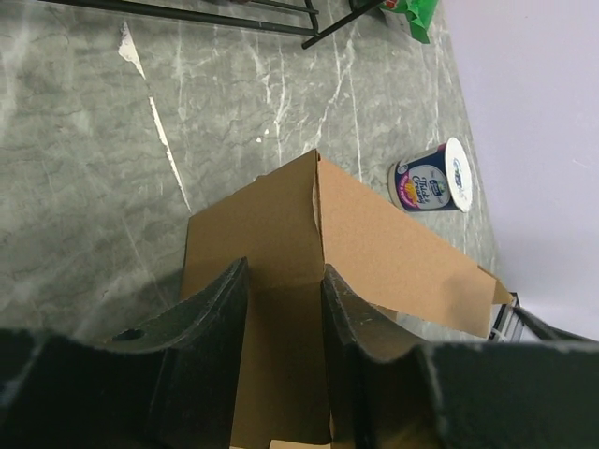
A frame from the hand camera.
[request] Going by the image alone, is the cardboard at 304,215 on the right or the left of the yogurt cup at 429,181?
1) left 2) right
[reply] 1
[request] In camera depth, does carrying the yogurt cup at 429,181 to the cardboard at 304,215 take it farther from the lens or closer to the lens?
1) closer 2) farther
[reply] 1
